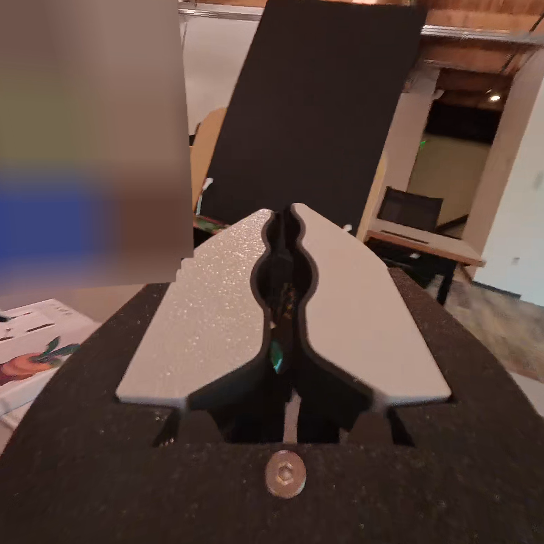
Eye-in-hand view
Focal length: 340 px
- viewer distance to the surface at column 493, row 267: 4231 mm
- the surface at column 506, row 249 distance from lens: 4121 mm
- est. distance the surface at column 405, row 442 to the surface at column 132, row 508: 43 mm
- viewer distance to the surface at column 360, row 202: 509 mm
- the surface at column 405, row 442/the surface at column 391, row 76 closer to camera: The surface at column 405, row 442
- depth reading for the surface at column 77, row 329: 527 mm
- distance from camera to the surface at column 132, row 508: 50 mm
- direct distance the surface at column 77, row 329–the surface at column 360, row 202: 461 mm
